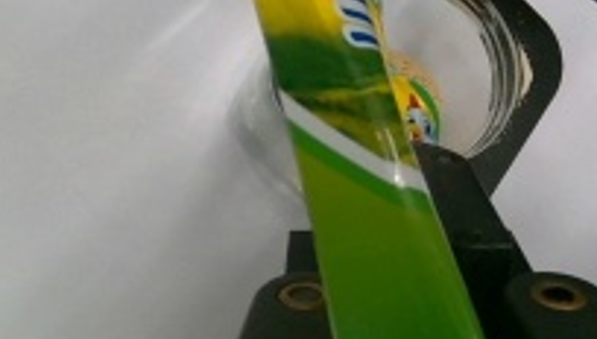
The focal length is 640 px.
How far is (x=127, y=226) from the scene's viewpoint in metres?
0.232

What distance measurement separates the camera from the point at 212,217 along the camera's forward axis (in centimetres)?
24.1

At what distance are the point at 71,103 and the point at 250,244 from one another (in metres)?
0.082

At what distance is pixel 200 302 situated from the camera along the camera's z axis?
0.237 m

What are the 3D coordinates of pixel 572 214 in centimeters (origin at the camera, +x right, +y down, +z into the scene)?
(12.7, 2.1, 28.7)

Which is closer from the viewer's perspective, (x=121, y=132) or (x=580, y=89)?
(x=121, y=132)

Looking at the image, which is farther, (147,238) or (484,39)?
(147,238)

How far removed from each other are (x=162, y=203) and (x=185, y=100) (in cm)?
3.9

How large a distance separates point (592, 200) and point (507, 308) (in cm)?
24.3

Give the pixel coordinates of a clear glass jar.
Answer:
(460, 56)

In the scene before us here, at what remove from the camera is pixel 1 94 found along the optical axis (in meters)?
0.224

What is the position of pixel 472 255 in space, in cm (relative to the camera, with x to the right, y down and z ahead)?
(2.3, 1.2, 8.4)

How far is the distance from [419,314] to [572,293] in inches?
0.88

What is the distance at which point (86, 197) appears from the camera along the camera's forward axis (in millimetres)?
229

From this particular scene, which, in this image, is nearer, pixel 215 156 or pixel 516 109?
pixel 516 109

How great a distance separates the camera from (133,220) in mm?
233

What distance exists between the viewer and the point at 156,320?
23.2cm

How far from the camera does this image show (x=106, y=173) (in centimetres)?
23.2
